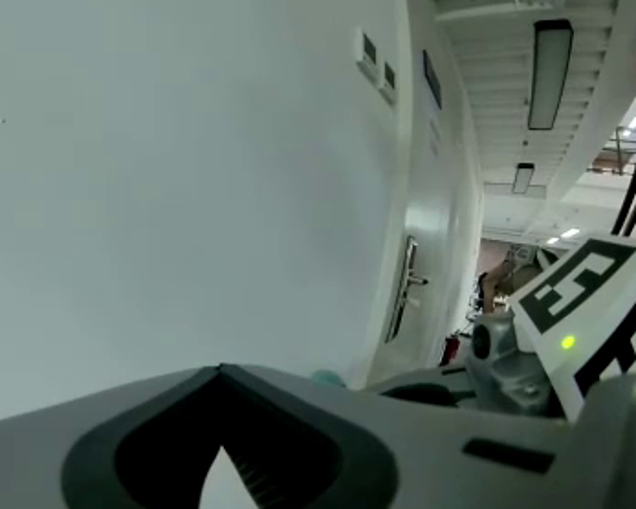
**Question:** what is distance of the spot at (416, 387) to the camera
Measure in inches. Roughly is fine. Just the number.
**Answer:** 6

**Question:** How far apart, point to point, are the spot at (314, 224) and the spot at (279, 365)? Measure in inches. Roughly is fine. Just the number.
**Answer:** 9

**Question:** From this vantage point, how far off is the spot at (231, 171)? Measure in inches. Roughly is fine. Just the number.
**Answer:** 11

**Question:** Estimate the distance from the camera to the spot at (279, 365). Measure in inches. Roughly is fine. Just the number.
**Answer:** 17

